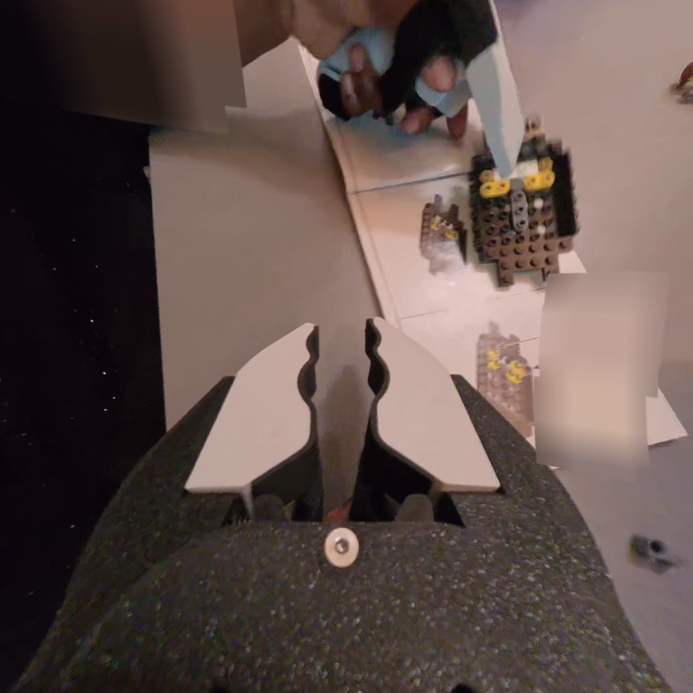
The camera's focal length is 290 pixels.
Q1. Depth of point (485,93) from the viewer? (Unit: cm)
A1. roughly 14.1 cm

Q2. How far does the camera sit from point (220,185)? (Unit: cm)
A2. roughly 20.7 cm

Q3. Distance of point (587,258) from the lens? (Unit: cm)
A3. roughly 18.3 cm

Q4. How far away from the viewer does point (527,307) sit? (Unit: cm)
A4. roughly 17.0 cm

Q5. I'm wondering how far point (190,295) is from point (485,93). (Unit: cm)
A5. roughly 19.0 cm

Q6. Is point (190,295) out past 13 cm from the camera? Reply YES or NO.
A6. YES

